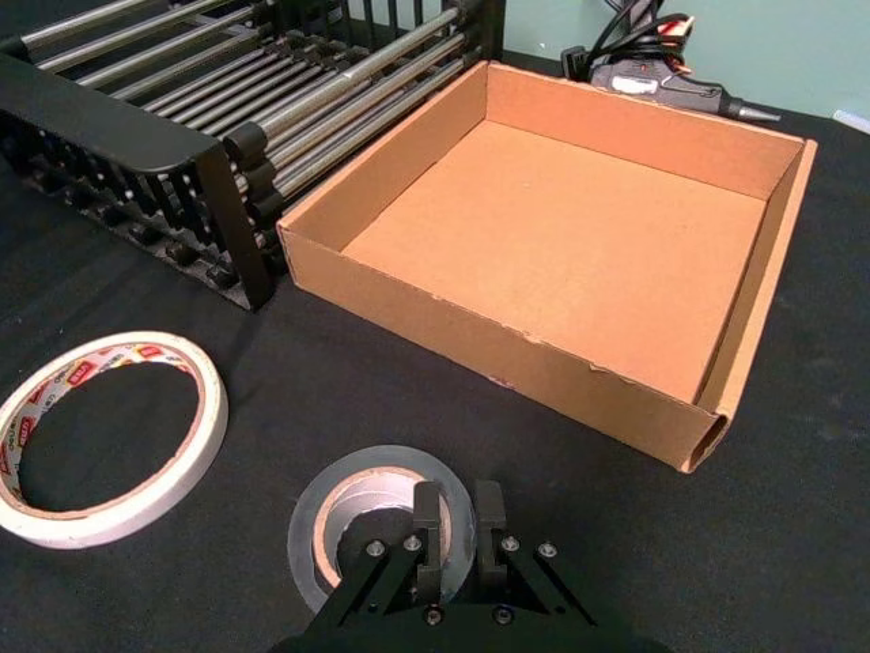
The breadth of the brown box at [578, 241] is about 20.4 cm.
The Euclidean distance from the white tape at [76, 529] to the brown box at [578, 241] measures 25.8 cm.
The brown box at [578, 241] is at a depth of 29.2 cm.
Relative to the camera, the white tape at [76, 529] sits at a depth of 18.5 cm.
